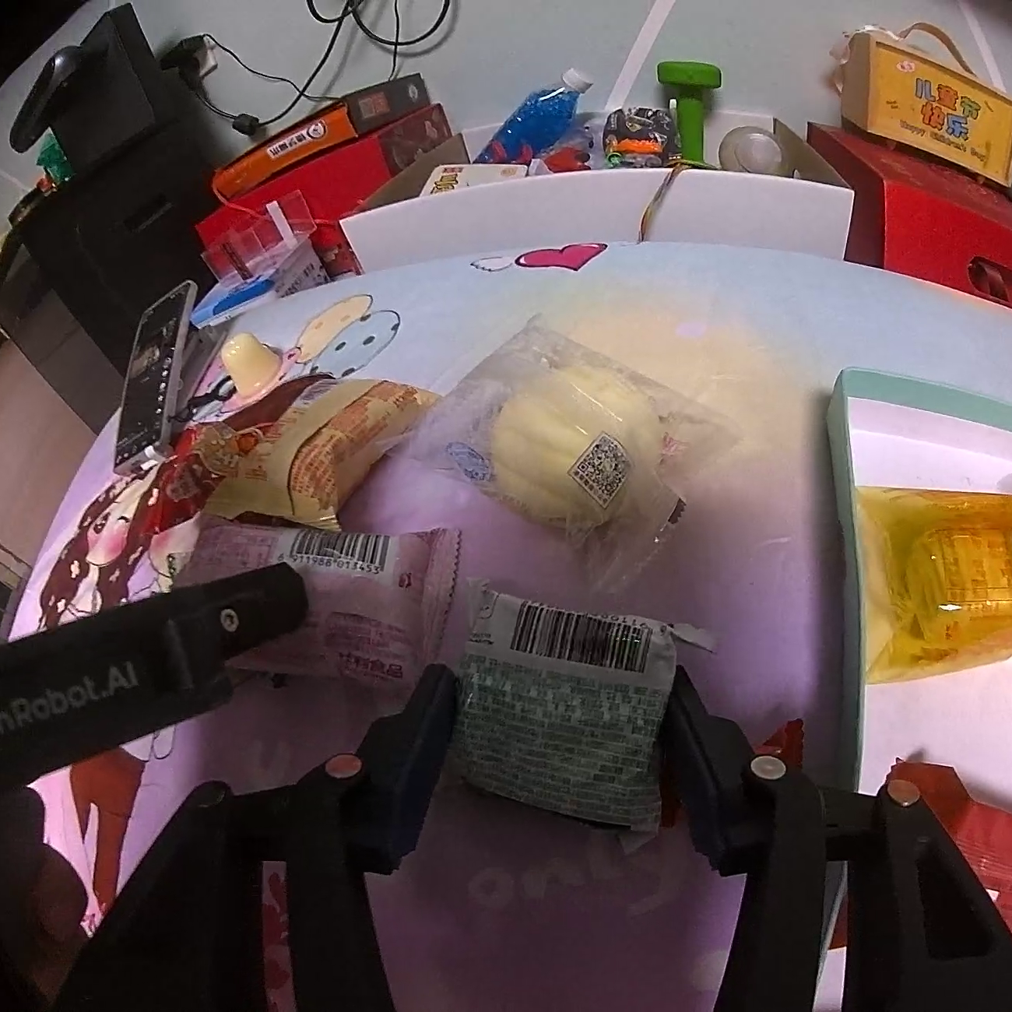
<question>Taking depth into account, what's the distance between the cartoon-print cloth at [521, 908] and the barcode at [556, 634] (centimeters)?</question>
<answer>8.4</answer>
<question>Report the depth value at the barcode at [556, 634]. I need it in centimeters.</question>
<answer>10.9</answer>
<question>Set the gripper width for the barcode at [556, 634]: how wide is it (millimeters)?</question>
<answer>11</answer>
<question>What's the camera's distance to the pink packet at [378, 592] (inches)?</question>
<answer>5.4</answer>
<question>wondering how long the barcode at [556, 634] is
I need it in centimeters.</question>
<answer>3.2</answer>
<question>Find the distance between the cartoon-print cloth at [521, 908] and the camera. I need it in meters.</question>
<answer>0.109</answer>
